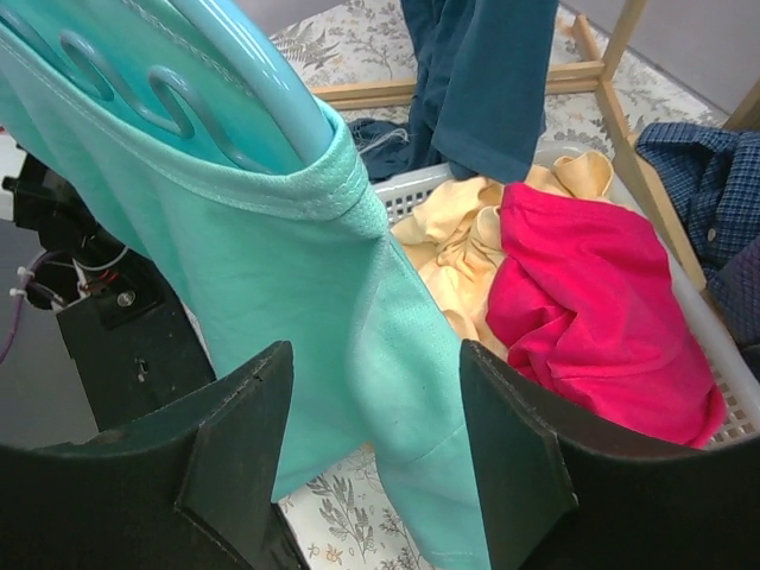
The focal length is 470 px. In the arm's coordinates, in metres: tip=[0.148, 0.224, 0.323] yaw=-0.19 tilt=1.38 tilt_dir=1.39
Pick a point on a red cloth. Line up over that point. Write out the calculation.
Red cloth: pixel (584, 309)
Going straight down, the gripper lands at: (382, 383)
Offset right in the image ≈ 0.123 m
Offset up in the image ≈ 0.079 m
Image right, in the arm's axes = (cos(yaw), sin(yaw)) = (cos(-0.19), sin(-0.19)) = (0.982, -0.189)
Image up, in the arm's axes = (-sin(yaw), cos(yaw)) = (0.189, 0.982)
Move = offset right × image right + offset up × image up = 0.123 × (0.982, -0.189) + 0.079 × (0.189, 0.982) = (0.136, 0.054) m
Goal = tip + move = (0.148, 0.224) + (0.136, 0.054) = (0.284, 0.278) m
Distance to move = √(0.136² + 0.054²) = 0.146 m
Lined up to begin with (within 0.02 m)? 0.146 ≥ 0.02, so no
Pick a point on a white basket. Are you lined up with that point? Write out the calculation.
White basket: pixel (405, 190)
Going straight down, the gripper lands at: (382, 383)
Offset right in the image ≈ 0.012 m
Offset up in the image ≈ 0.245 m
Image right, in the arm's axes = (cos(yaw), sin(yaw)) = (cos(-0.19), sin(-0.19)) = (0.982, -0.189)
Image up, in the arm's axes = (-sin(yaw), cos(yaw)) = (0.189, 0.982)
Move = offset right × image right + offset up × image up = 0.012 × (0.982, -0.189) + 0.245 × (0.189, 0.982) = (0.058, 0.238) m
Goal = tip + move = (0.148, 0.224) + (0.058, 0.238) = (0.206, 0.462) m
Distance to move = √(0.058² + 0.238²) = 0.245 m
Lined up (within 0.02 m)? 0.245 ≥ 0.02, so no
